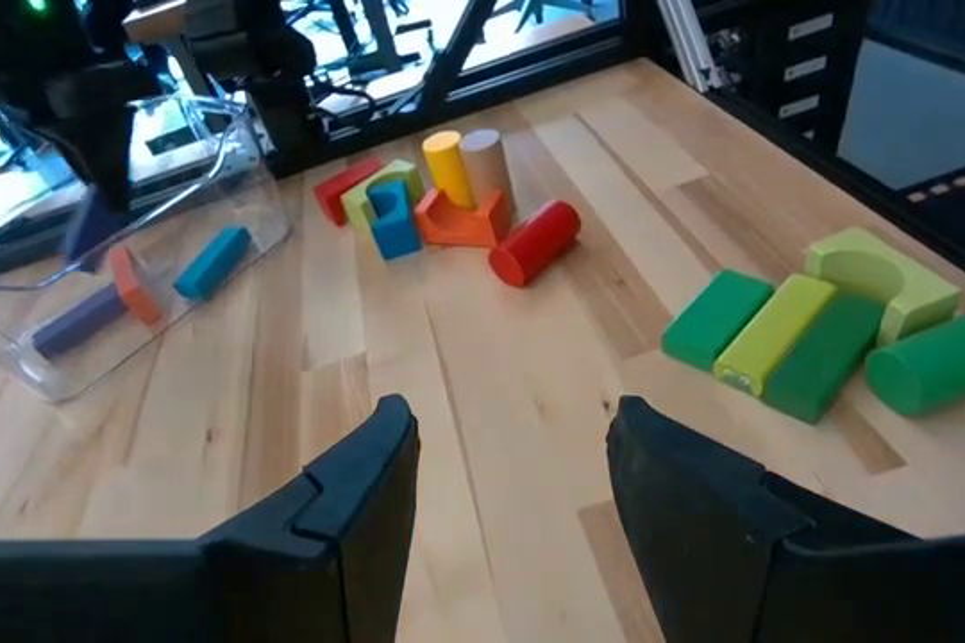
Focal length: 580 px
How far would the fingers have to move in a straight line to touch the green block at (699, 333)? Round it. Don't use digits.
twenty-two centimetres
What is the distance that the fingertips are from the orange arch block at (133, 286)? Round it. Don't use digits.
thirty-nine centimetres
